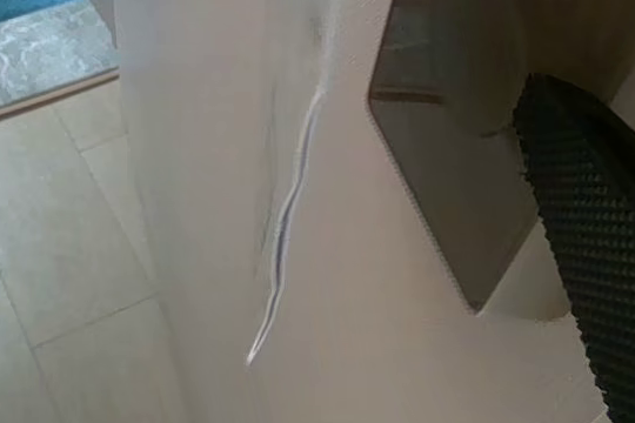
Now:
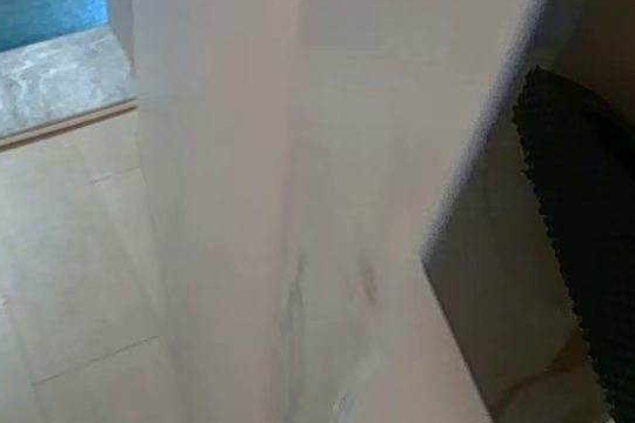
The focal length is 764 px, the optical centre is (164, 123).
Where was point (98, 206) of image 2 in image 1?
[85, 174]
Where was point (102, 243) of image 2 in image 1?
[92, 210]
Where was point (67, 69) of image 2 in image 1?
[48, 42]
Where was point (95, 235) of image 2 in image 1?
[84, 202]
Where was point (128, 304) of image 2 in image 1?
[120, 268]
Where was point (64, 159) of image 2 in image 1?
[49, 130]
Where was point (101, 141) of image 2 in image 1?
[86, 111]
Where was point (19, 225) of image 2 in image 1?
[8, 196]
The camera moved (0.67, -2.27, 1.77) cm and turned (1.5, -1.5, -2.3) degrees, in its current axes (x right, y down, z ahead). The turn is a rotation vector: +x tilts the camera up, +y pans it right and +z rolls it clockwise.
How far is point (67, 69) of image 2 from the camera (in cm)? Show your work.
Same point in image 1: (48, 42)
Lens distortion: small
With the camera's turn undone = (48, 42) rotated by (-1.5, 1.5, 2.3) degrees = (72, 58)
Parallax in y = 58 − 69 = -11 px
Pixels from centre = 58 − 123 = -65 px
Depth = (focal length × move down − pixels from centre × move ahead) / parallax = (764 × (-2.27) − (-65) × 1.77) / (-11) = (-1734.28 − (-115.05)) / (-11) = -1619.23 / (-11) = 147.2 cm
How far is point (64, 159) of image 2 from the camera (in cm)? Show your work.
Same point in image 1: (49, 130)
Lens distortion: small
With the camera's turn undone = (49, 130) rotated by (-1.5, 1.5, 2.3) degrees = (69, 146)
Parallax in y = 146 − 159 = -13 px
Pixels from centre = 146 − 123 = 23 px
Depth = (focal length × move down − pixels from centre × move ahead) / parallax = (764 × (-2.27) − 23 × 1.77) / (-13) = (-1734.28 − 40.71) / (-13) = -1774.99 / (-13) = 136.5 cm
